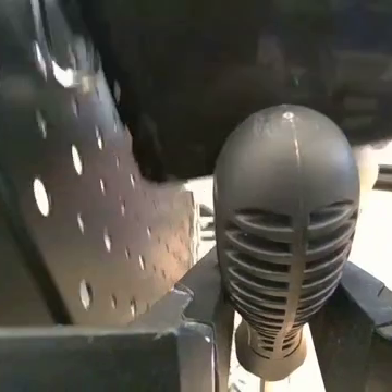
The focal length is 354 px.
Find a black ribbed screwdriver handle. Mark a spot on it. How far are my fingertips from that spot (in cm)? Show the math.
Where the fingertips would meet: at (274, 260), depth ≈ 11.0 cm
Black ribbed screwdriver handle: at (288, 219), depth ≈ 6.1 cm
Forward = object depth − fingertip depth = 6.1 − 11.0 = -4.9 cm
Right of the fingertips ≈ -0.2 cm
Down from the fingertips ≈ -1.6 cm
Straight-line distance = √(forward² + right² + down²) = √((-4.9)² + (-0.2)² + (-1.6)²) = 5.2 cm
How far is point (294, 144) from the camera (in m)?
0.06
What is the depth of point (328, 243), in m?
0.06
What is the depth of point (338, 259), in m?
0.07
